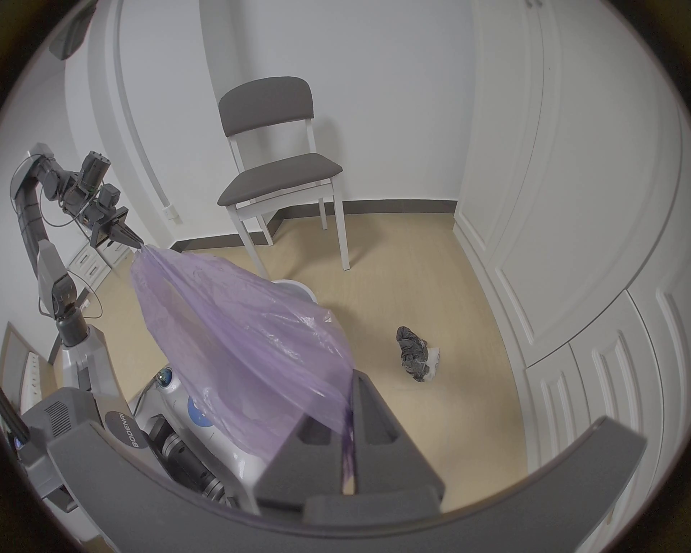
**From this vantage point, how far off is the spot at (x=346, y=180) in inches? Roughly is fine. Return JSON.**
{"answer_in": 40}

**From this vantage point, how far off is the spot at (x=388, y=316) in inches? Roughly is fine. Return JSON.**
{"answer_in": 26}

**From this vantage point, how far off is the spot at (x=462, y=138) in inches? Roughly is fine. Return JSON.**
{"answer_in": 30}

**From this vantage point, how far off is the spot at (x=427, y=265) in inches? Roughly is fine. Return JSON.**
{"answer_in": 31}

**From this vantage point, how far off is the spot at (x=306, y=228) in inches? Roughly is fine. Return JSON.**
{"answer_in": 44}

